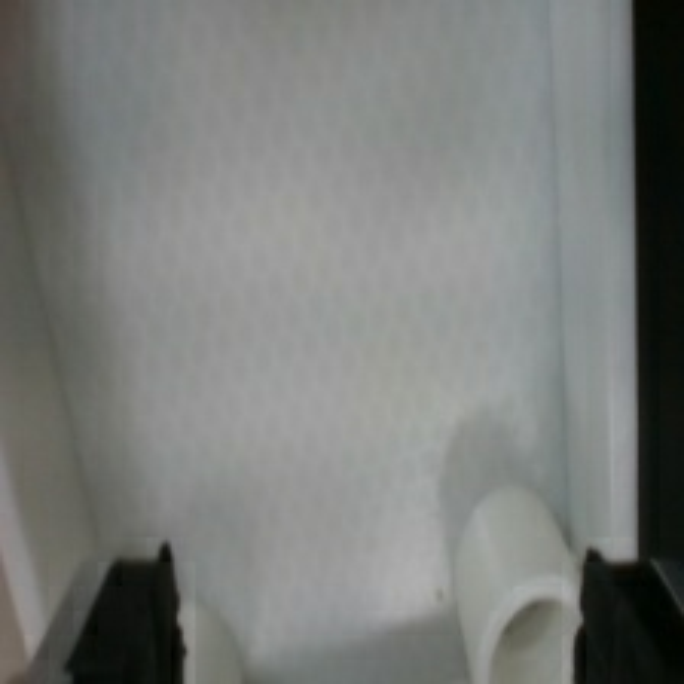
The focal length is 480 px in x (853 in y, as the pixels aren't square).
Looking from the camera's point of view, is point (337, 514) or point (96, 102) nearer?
point (96, 102)

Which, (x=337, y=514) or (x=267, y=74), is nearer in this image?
(x=267, y=74)

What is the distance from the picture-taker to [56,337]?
13.3 cm

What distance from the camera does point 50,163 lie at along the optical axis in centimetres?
12.5

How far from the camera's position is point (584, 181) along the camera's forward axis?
125mm

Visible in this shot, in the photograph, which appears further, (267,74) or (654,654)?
(267,74)

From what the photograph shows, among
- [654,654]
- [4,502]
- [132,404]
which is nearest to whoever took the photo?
[654,654]

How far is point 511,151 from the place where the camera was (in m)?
0.13

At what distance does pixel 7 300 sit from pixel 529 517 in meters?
0.14

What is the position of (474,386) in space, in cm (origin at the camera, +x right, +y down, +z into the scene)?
(3.7, 0.8, 13.8)

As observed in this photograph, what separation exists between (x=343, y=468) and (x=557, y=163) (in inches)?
2.97

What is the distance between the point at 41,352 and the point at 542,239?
136mm

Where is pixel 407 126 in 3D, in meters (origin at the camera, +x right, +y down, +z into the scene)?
(0.016, -0.031, 0.126)

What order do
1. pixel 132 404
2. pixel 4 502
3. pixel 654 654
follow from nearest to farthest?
1. pixel 654 654
2. pixel 4 502
3. pixel 132 404

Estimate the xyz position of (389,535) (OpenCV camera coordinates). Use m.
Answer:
(0.013, 0.034, 0.146)

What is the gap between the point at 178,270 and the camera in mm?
131

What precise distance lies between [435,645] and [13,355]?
0.13m

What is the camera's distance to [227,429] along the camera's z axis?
13.9cm

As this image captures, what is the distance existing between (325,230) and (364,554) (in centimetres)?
5.7

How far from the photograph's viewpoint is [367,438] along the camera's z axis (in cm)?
14.0

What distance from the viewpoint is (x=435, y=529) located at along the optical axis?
14.6cm

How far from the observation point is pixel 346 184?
127mm
